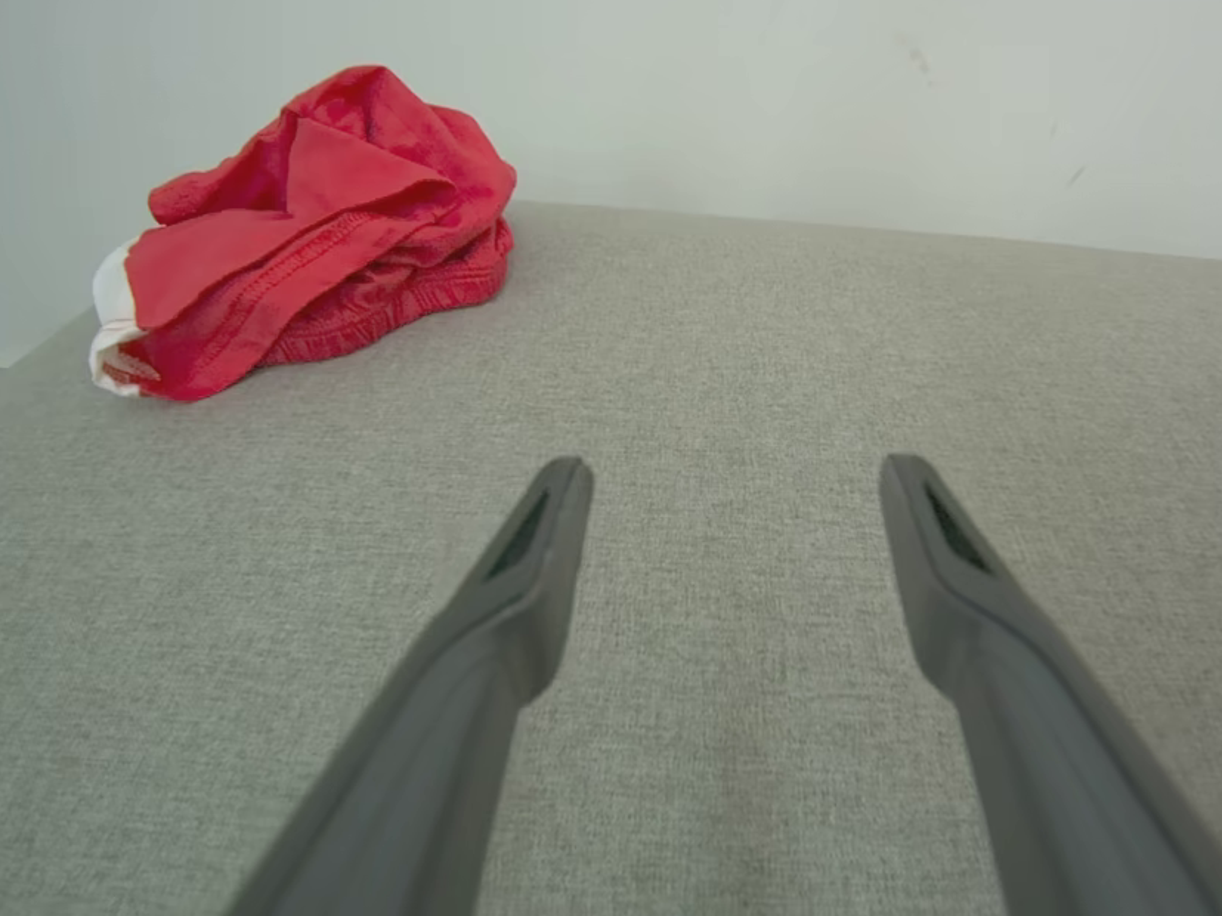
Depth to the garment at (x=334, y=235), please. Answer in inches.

11in

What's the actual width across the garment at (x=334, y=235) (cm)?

16cm

